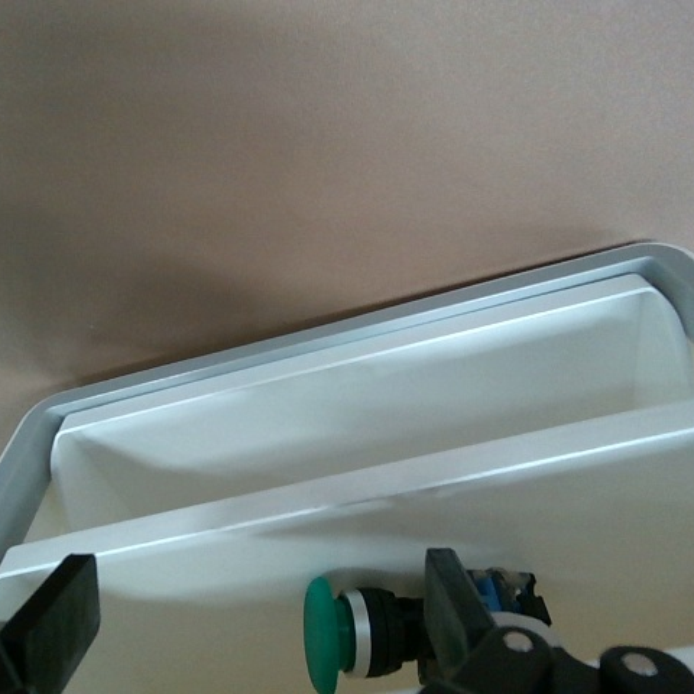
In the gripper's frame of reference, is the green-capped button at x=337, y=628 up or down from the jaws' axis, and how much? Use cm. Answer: Down by 3.1 cm.
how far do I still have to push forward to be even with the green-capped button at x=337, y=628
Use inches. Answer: 0.7 in.
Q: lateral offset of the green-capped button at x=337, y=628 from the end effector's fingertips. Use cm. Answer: Right by 2.3 cm.
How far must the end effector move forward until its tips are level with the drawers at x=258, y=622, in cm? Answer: 4.5 cm.
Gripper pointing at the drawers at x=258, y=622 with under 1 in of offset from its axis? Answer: No.
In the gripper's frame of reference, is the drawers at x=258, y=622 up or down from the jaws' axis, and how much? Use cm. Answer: Down by 4.4 cm.
